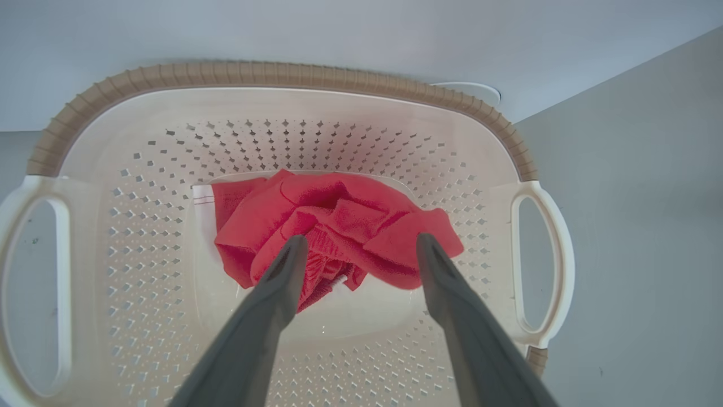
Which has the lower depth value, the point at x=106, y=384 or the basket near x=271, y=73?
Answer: The basket near x=271, y=73
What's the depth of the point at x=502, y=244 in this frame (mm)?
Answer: 187 millimetres
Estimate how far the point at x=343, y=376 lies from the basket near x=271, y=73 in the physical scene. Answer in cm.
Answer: 24.3 centimetres
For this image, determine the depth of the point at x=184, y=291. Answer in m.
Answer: 0.239 metres
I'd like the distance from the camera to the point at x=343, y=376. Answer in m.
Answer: 0.239 metres
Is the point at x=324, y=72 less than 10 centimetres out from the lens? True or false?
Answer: False
